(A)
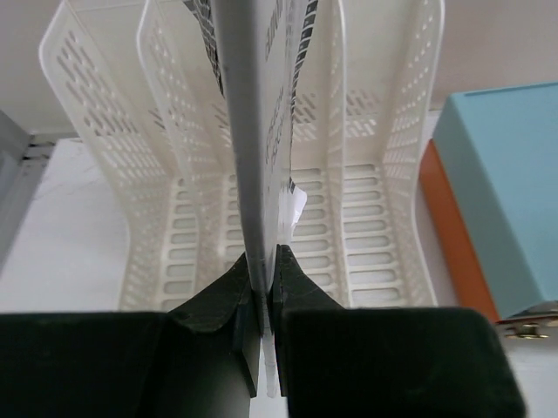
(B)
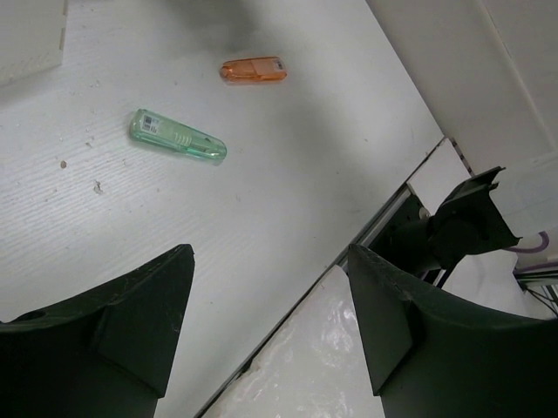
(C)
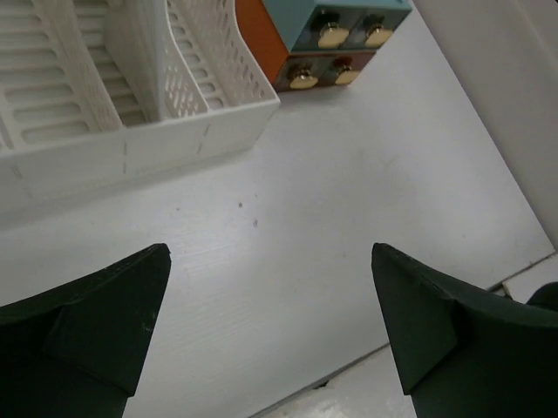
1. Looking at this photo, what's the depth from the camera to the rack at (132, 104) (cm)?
Looks like 38.0 centimetres.
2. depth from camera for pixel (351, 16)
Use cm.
Looks like 39.6 centimetres.
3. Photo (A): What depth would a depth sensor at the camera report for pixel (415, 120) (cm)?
It's roughly 35.1 centimetres from the lens.
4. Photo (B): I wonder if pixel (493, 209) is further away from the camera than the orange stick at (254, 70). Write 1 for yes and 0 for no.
0
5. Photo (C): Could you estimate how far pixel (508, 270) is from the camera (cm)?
Close to 54.6 centimetres.
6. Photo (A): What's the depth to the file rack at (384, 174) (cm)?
48.6 centimetres from the camera.
